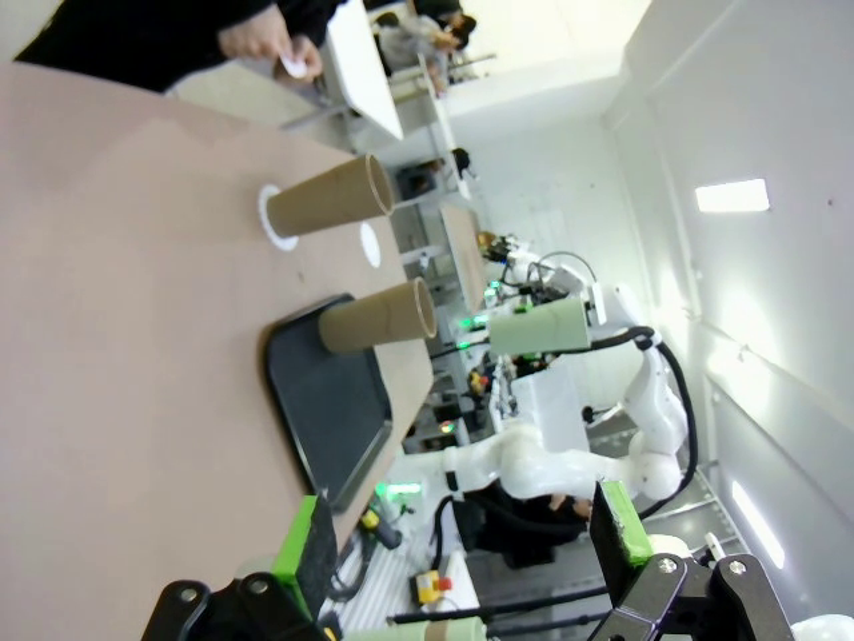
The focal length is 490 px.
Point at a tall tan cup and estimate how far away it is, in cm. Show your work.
Pixel: (395, 314)
Endpoints: (318, 327), (433, 306)
Size in the image = sqrt((433 - 318)^2 + (327 - 306)^2) = 117 px
Actual size ≈ 17.2 cm
Depth = focal length * actual size / size in the image = 490 * 17.2 / 117 = 72.0 cm
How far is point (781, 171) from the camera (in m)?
1.987
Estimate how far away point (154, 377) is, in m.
0.376
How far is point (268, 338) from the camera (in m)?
0.554
